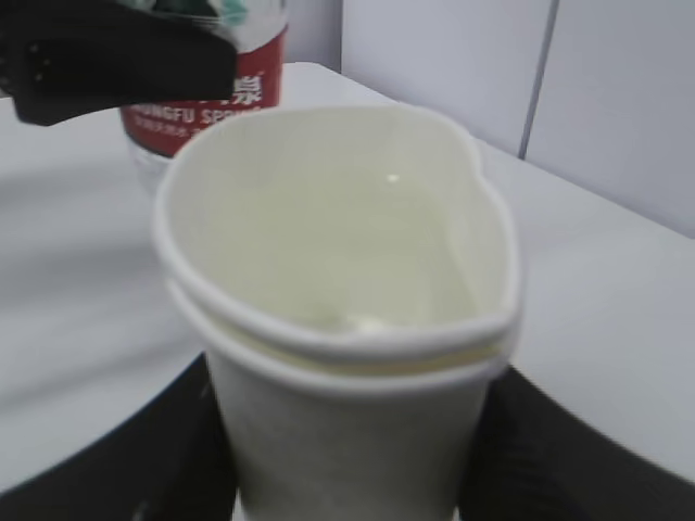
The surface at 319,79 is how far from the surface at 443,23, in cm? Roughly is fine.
24 cm
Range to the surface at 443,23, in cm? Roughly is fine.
51 cm
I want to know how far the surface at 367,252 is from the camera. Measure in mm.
134 mm
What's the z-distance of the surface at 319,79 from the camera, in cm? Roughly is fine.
71 cm
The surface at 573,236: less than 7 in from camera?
no
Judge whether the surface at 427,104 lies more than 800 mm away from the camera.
no
